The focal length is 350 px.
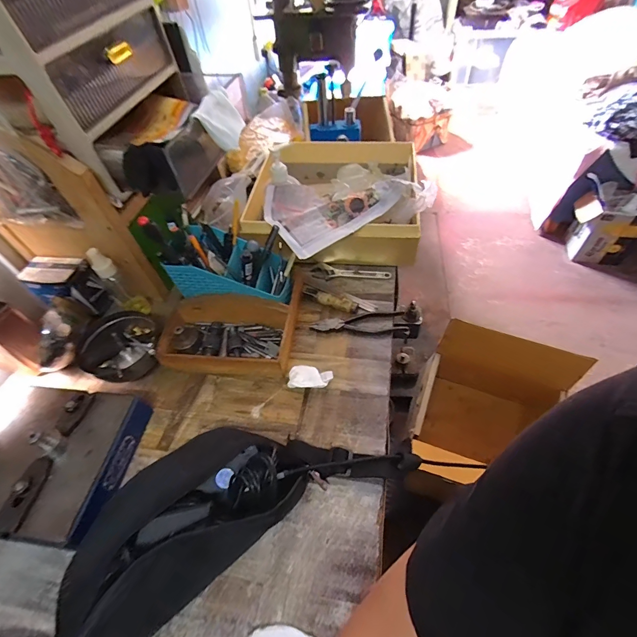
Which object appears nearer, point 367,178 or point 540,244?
point 367,178

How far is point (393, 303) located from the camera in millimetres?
609

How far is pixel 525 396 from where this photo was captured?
3.145 ft

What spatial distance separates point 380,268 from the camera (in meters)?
0.642

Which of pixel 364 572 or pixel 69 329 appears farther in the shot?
pixel 69 329

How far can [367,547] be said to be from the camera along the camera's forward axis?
0.388m

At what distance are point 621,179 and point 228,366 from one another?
182.3 centimetres

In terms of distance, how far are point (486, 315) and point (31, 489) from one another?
5.069 ft

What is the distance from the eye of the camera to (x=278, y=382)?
0.524m

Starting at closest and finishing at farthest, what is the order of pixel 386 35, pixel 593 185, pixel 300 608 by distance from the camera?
pixel 300 608 < pixel 593 185 < pixel 386 35

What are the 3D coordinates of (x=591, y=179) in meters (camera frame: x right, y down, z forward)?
(1.155, -0.585, 1.460)

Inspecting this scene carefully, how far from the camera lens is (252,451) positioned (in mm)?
395

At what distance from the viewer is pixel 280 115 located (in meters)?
1.465

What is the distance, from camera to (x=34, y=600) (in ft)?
1.244

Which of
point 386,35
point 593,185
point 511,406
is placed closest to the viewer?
point 511,406

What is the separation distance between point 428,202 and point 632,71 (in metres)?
1.848

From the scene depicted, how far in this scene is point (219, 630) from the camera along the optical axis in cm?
35.4

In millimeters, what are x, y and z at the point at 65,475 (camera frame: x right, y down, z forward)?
(-301, 187, 421)

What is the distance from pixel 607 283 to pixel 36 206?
199.6 cm

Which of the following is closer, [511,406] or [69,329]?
[69,329]

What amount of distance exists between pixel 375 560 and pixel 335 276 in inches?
17.01

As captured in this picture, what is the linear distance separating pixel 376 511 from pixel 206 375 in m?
0.306

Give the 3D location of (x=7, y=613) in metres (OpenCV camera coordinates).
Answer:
(-0.328, 0.312, 0.374)
